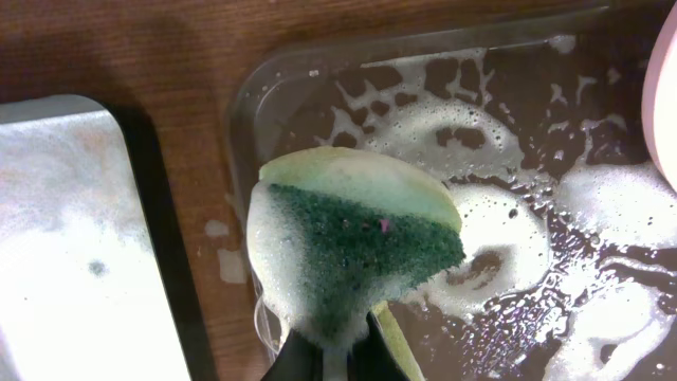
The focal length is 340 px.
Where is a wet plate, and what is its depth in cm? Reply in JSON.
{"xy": [499, 104], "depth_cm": 20.2}
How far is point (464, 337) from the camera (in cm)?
23.9
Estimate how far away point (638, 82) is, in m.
0.20
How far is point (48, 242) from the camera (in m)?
0.23
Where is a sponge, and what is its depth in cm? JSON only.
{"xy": [353, 221], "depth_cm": 7.8}
